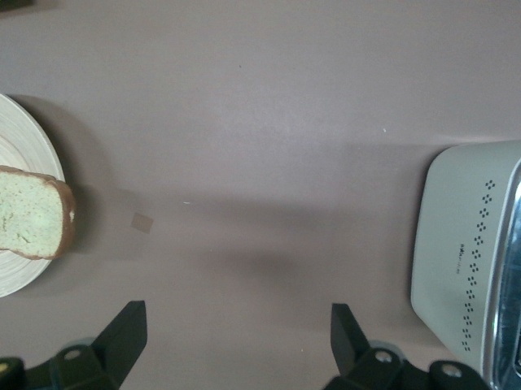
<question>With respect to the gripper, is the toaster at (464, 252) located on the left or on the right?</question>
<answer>Confirmed: right.</answer>
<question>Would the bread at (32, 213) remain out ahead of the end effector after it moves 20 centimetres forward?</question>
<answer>yes</answer>
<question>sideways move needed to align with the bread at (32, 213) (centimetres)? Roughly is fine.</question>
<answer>Roughly 29 centimetres left for the bread at (32, 213).</answer>
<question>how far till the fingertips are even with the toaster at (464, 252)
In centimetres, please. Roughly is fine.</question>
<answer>That'd be 15 centimetres.</answer>
